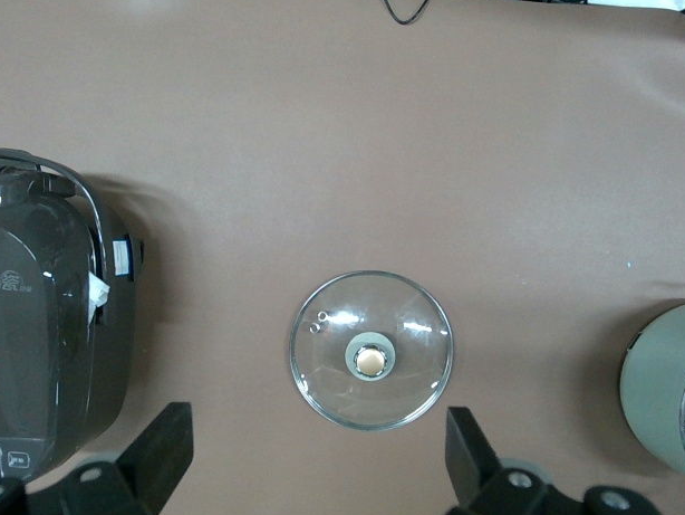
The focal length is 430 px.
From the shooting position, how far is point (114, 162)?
0.64 metres

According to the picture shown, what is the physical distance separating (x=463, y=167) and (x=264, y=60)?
32.7cm

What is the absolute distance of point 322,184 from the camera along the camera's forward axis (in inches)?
25.02

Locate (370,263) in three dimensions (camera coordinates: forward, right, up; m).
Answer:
(0.636, 0.042, -0.008)

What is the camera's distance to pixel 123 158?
64.4cm

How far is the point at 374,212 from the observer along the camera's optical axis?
634 mm

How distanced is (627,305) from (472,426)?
62.1 cm

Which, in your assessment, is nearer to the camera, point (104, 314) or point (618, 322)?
point (104, 314)

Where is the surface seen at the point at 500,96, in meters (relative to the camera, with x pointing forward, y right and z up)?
(0.624, 0.228, 0.232)

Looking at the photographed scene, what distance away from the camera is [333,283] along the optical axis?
0.64 meters

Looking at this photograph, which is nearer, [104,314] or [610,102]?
[104,314]

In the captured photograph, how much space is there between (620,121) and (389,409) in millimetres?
537

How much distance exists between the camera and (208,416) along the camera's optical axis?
651 millimetres

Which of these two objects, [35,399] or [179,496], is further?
[179,496]

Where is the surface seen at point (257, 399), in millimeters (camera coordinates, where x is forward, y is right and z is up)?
(648, -129, -214)

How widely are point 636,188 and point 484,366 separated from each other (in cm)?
34.1

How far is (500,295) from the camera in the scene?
631 millimetres

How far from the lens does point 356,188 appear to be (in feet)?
2.08

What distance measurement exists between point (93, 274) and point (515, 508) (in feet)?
1.73

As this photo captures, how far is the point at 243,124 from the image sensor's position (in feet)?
2.09

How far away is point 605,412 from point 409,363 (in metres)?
0.30
